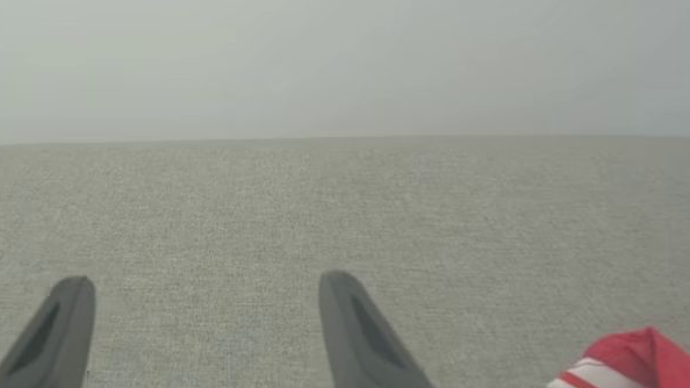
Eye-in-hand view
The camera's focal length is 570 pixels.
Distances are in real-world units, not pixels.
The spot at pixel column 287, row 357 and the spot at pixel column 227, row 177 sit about 6.9 inches from each other.
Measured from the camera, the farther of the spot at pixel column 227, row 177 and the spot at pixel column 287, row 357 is the spot at pixel column 227, row 177.
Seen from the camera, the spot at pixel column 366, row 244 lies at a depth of 11.9 inches.
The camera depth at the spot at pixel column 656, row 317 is 10.5 inches.
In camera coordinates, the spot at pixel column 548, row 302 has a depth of 10.7 inches.
